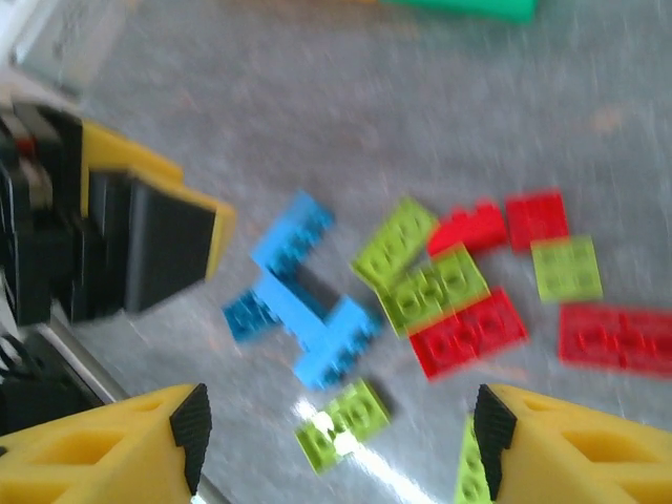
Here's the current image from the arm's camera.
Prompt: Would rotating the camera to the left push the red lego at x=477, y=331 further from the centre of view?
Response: yes

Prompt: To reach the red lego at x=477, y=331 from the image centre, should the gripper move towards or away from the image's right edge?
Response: towards

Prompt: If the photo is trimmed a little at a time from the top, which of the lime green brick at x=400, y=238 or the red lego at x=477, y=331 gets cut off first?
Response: the lime green brick

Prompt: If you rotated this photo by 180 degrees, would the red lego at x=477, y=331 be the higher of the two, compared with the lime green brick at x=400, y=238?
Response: yes

